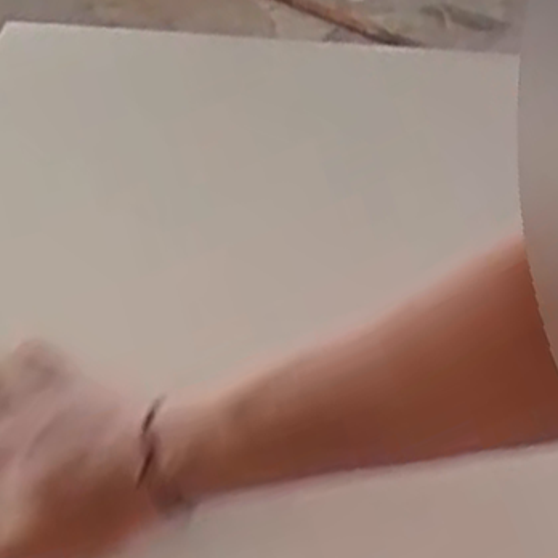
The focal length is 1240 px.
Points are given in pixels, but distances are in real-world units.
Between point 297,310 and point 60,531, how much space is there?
0.347 meters

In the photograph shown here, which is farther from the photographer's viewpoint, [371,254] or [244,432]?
[371,254]

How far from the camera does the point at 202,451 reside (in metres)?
0.538

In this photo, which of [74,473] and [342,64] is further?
[342,64]

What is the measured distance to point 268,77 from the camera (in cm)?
88.2

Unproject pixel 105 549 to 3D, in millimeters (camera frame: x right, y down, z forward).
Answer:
(-78, 122, 557)

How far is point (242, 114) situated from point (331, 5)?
144 mm

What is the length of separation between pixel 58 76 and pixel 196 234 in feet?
0.492

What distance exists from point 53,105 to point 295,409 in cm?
36.0

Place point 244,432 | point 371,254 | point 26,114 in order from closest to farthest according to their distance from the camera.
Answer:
point 244,432 → point 26,114 → point 371,254

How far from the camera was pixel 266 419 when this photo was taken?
54.0 cm

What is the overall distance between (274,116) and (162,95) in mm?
79

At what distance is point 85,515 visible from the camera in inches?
21.81

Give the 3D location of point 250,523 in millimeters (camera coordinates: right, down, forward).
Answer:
(-13, 109, 555)

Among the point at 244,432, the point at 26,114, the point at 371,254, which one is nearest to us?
the point at 244,432

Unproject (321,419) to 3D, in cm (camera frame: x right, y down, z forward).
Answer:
(1.8, 6.1, 54.1)

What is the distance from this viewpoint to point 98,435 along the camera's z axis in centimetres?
57.7

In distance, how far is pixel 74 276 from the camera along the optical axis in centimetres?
77.2

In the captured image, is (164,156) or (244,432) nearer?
(244,432)

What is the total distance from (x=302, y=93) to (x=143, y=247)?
17.1 centimetres

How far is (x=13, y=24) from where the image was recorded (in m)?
0.875

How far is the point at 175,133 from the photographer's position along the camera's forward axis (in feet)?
2.766

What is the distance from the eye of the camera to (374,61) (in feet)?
2.958
